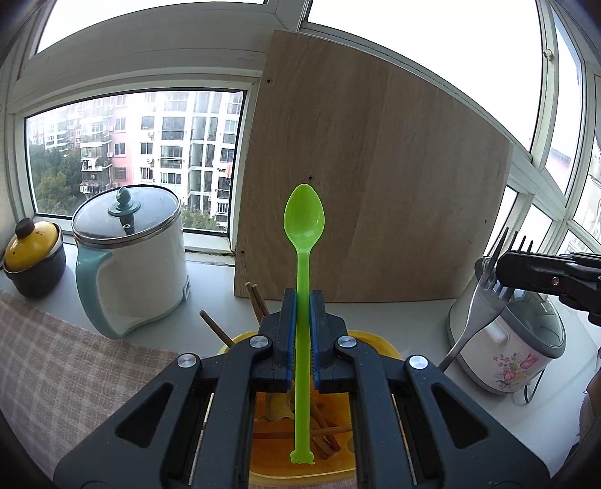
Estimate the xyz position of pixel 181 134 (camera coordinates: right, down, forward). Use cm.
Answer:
(-21.7, -18.7, 35.0)

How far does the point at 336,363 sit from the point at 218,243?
41.8cm

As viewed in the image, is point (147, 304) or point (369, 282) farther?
point (369, 282)

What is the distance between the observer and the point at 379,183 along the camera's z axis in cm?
32.7

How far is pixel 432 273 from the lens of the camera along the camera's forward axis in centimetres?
42.2

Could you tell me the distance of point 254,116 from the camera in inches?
10.40

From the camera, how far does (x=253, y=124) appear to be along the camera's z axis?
0.27m

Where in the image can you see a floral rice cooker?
[507, 357]

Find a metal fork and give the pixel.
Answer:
(485, 297)

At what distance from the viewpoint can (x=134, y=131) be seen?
0.32m

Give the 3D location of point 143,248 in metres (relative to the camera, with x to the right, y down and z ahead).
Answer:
(-0.178, 0.013, 0.217)

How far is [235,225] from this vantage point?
0.42m

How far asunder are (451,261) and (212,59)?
57.1 centimetres

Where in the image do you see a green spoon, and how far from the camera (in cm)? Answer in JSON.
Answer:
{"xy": [303, 226], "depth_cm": 14.0}

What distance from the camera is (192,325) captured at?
0.965 feet

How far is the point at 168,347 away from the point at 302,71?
1.341ft

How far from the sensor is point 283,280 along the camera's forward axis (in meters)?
0.36

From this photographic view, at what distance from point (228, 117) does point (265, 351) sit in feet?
1.27

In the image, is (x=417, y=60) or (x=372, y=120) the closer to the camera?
(x=372, y=120)

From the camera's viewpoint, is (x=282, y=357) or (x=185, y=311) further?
(x=185, y=311)
